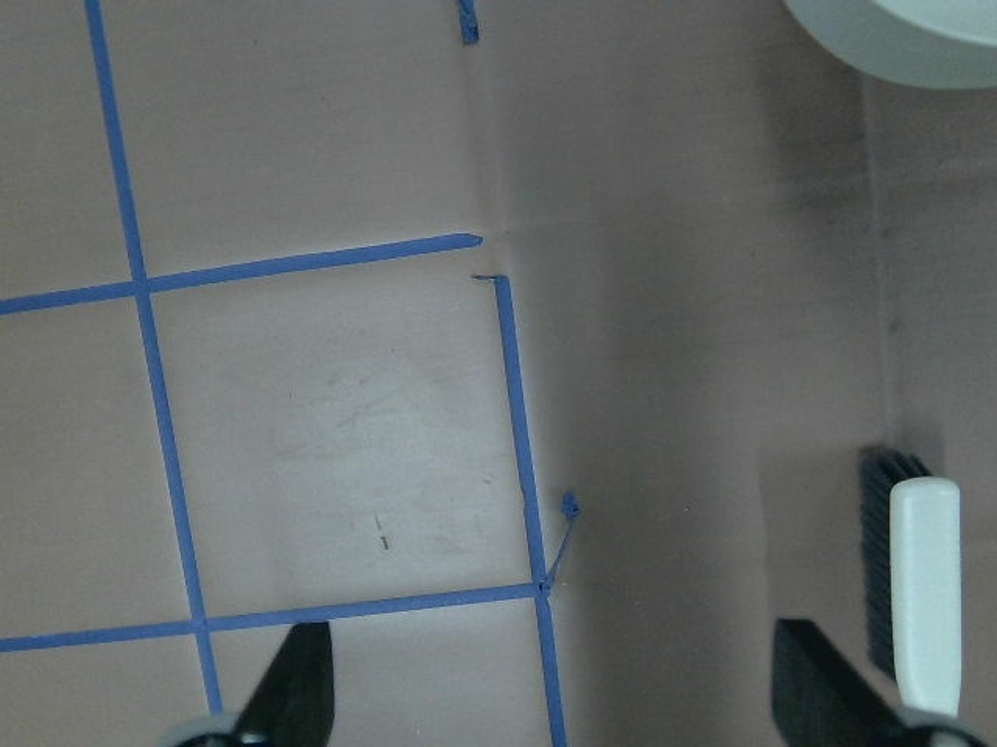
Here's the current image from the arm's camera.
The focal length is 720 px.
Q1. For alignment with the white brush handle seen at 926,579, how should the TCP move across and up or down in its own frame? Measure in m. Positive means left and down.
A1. [-0.234, 0.091]

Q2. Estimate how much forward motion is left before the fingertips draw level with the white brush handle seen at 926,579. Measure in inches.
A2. 10.1

